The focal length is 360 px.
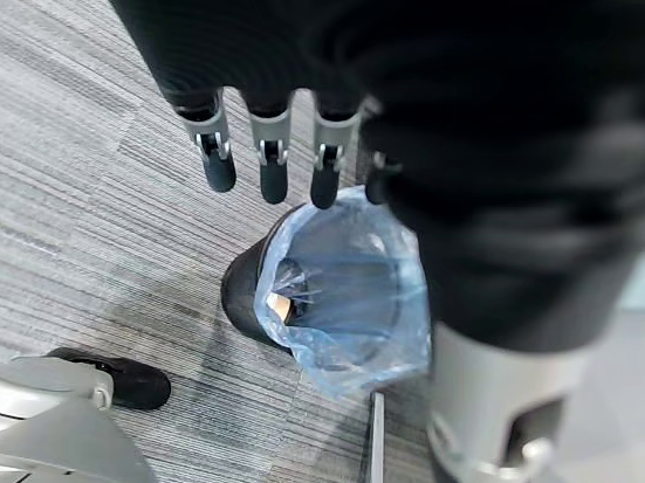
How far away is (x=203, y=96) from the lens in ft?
0.357

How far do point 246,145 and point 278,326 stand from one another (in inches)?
15.69

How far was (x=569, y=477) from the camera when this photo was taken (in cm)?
76.0

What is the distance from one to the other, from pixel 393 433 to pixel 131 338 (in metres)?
0.541

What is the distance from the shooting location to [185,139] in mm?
639

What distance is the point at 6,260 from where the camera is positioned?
0.511 metres

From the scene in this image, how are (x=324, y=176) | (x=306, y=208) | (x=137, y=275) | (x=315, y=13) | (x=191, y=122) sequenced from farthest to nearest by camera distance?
(x=137, y=275) → (x=306, y=208) → (x=324, y=176) → (x=191, y=122) → (x=315, y=13)

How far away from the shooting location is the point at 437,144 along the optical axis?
0.169ft

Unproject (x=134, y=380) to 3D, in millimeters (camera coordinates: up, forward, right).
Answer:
(-204, 534, -274)

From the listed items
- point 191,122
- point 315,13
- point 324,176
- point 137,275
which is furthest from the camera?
point 137,275

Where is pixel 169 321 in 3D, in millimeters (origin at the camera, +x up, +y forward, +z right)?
(-128, 588, -245)

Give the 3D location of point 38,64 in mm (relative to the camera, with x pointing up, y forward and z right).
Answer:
(262, 561, -421)

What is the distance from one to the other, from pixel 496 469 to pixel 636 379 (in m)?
0.945

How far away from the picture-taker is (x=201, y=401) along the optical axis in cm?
59.4

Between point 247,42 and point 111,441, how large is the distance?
29.4 cm

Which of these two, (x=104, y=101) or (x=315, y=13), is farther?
(x=104, y=101)

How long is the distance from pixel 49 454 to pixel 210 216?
1.518 ft

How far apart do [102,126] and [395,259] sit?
0.495 m

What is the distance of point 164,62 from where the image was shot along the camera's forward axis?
0.076m

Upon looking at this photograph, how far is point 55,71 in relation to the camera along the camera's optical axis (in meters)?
0.570

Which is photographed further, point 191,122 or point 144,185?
point 144,185

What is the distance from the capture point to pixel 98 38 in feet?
1.974

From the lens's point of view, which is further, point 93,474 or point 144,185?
point 144,185
